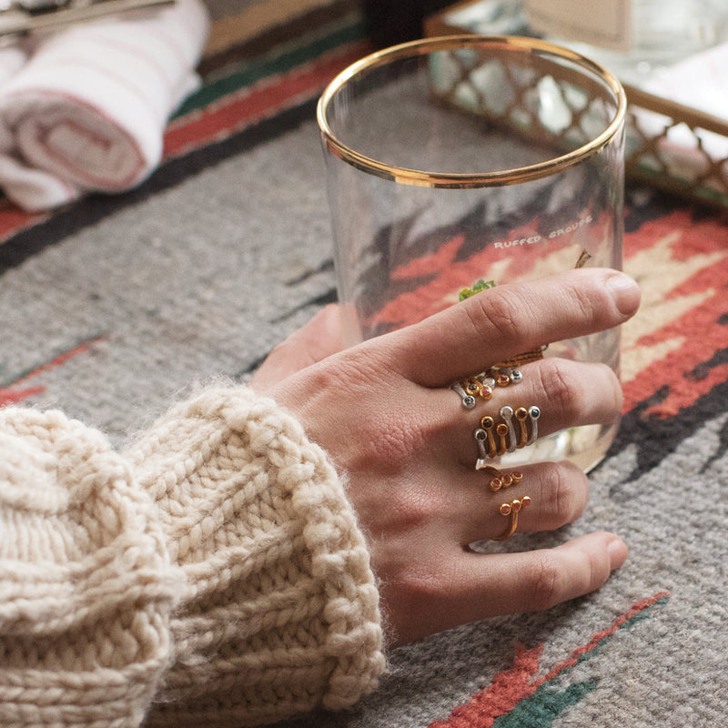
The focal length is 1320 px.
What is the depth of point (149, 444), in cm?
32.5
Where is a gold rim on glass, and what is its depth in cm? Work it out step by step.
Position in the image: (470, 176)
Endpoints: (319, 119), (625, 108)
Size in the image = √((625 - 319)² + (119 - 108)²) = 306 px
True size ≈ 7.7 cm
Distance = focal length · true size / size in the image = 1320 · 7.7 / 306 = 33.2 cm
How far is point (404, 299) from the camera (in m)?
0.375
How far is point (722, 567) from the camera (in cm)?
34.1
